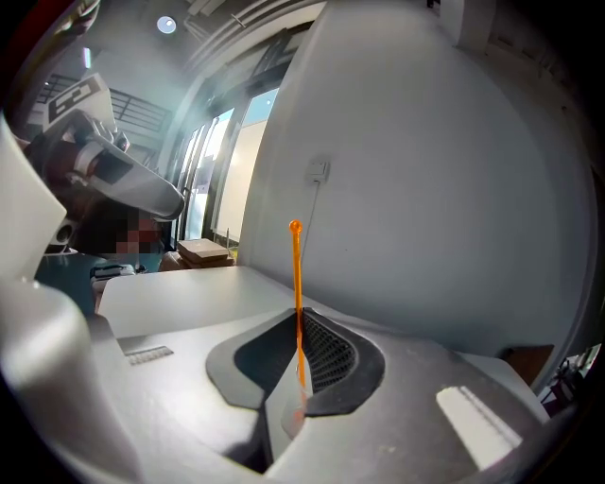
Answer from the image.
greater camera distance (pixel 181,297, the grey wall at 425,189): The grey wall at 425,189.
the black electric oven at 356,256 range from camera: No black electric oven in this image.
